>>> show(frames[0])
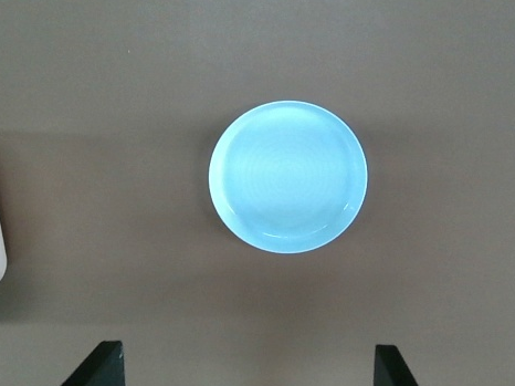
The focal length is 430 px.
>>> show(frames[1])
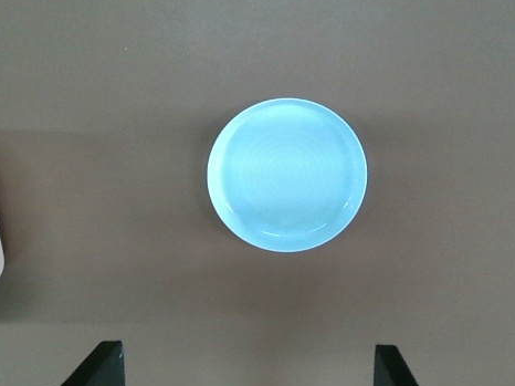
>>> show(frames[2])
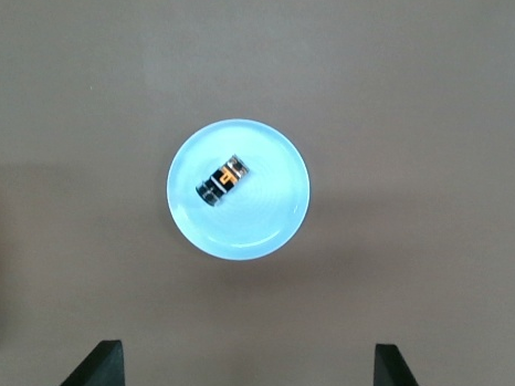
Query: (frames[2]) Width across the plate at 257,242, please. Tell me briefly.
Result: The width across the plate at 257,242 works out to 19 cm.
